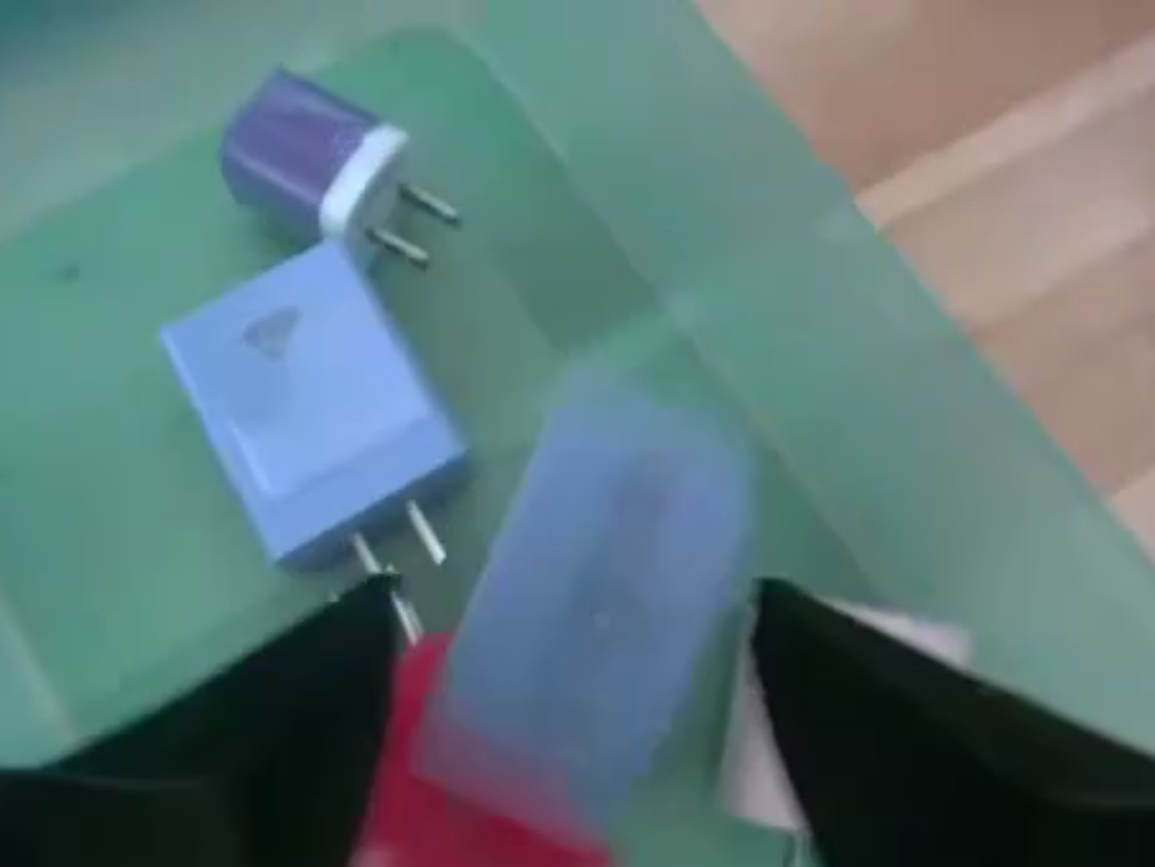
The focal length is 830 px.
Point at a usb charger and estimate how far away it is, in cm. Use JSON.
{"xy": [314, 156], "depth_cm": 17.8}
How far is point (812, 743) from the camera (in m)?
0.088
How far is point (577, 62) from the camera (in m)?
0.218
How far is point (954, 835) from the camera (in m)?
0.065
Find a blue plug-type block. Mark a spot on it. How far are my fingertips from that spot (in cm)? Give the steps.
Where the fingertips would meet: at (571, 612), depth ≈ 11.0 cm
Blue plug-type block: at (337, 444), depth ≈ 16.5 cm
Forward = object depth - fingertip depth = 16.5 - 11.0 = 5.5 cm
Right of the fingertips ≈ -4.1 cm
Down from the fingertips ≈ -2.4 cm
Total distance = sqrt(forward^2 + right^2 + down^2) = sqrt(5.5^2 + (-4.1)^2 + (-2.4)^2) = 7.3 cm
